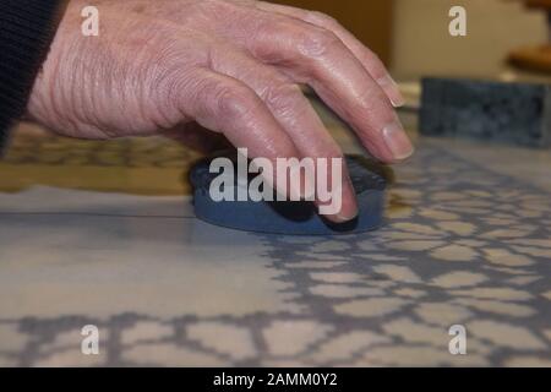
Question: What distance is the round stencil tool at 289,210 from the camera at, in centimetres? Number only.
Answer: 57.1

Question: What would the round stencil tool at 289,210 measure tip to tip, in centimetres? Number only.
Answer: 8.3

